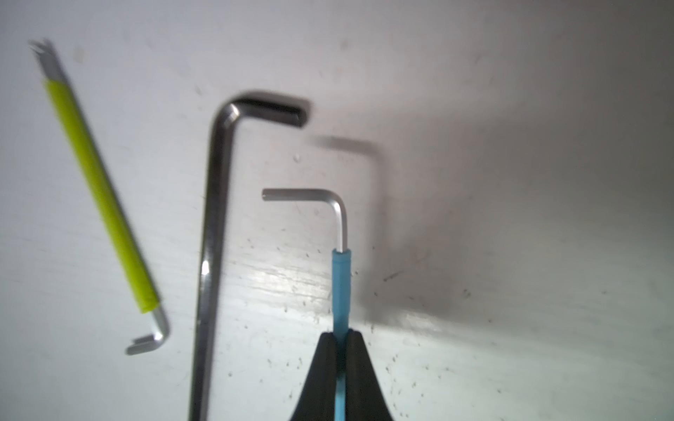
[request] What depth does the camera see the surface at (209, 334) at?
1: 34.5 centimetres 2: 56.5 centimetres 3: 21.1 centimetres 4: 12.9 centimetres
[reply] 4
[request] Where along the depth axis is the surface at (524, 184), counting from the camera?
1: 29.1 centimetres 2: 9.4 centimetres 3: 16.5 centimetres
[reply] 2
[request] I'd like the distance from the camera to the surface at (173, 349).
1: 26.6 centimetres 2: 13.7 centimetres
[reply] 2
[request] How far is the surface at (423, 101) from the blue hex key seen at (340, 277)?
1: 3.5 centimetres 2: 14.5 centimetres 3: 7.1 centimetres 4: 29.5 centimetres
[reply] 3
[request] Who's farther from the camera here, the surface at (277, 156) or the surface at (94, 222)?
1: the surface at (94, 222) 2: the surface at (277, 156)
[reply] 1
